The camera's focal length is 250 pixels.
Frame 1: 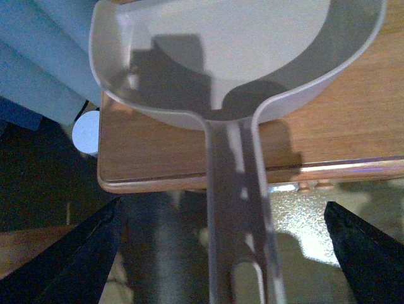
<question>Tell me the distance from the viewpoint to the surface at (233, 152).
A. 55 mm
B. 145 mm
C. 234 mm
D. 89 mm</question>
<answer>B</answer>
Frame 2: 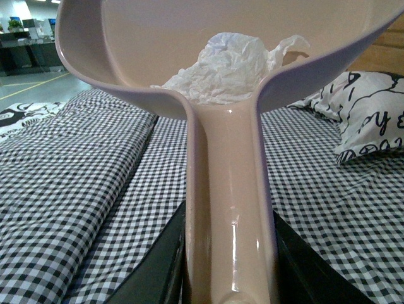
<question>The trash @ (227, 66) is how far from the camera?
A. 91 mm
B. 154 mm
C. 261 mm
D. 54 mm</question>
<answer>B</answer>
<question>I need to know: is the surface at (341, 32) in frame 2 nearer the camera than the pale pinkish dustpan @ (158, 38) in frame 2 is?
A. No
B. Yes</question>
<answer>B</answer>
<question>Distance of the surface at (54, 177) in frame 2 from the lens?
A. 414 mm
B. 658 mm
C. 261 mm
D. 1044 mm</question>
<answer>B</answer>
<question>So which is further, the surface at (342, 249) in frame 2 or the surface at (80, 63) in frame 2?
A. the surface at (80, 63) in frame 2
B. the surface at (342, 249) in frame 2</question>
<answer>B</answer>
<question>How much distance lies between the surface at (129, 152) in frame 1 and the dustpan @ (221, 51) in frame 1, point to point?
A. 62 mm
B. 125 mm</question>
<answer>B</answer>
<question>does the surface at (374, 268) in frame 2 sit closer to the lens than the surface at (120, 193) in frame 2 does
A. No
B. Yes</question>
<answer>B</answer>
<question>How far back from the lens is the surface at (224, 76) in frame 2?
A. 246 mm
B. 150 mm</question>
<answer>B</answer>
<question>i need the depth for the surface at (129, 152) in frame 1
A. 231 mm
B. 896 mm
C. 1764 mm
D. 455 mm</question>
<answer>A</answer>
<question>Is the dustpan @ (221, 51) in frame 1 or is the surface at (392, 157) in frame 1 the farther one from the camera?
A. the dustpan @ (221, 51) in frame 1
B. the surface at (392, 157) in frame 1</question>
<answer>A</answer>
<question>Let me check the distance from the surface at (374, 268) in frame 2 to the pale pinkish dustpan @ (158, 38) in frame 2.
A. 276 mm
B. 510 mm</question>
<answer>B</answer>
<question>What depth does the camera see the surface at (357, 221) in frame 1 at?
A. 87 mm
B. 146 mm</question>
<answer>A</answer>
